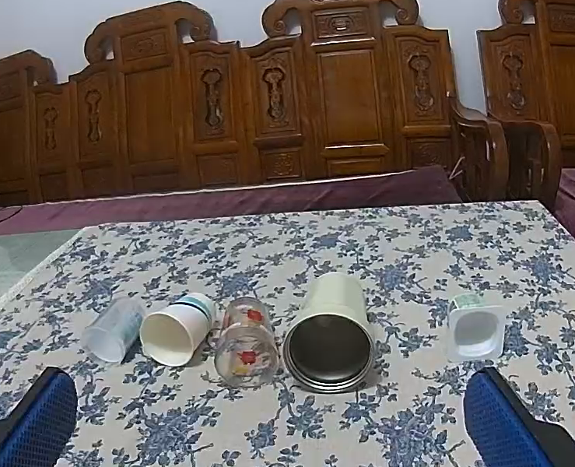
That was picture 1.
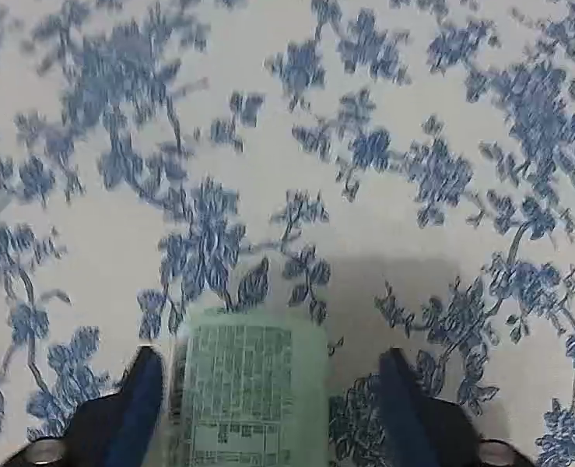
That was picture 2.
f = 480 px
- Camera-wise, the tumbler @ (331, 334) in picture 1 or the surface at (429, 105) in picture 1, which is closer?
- the tumbler @ (331, 334) in picture 1
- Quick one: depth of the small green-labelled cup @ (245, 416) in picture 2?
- 0.11 m
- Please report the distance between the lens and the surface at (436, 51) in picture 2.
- 0.25 m
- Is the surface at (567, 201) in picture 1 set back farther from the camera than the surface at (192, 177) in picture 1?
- no
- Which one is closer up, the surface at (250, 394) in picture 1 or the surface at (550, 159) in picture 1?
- the surface at (250, 394) in picture 1
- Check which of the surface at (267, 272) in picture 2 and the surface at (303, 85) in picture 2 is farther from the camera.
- the surface at (303, 85) in picture 2
